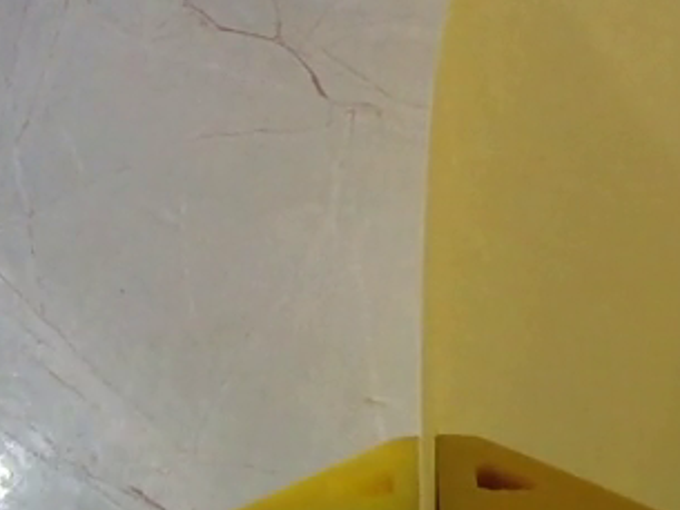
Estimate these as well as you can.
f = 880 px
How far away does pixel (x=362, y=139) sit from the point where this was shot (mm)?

Around 133mm.

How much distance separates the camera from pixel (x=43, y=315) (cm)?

Around 14.0cm.

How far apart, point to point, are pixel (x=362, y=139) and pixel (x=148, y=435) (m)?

They're about 0.055m apart.

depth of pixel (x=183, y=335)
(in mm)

Approximately 137mm.

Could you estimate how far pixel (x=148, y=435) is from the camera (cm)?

The camera is 13.8cm from pixel (x=148, y=435).

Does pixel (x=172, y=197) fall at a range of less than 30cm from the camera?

yes

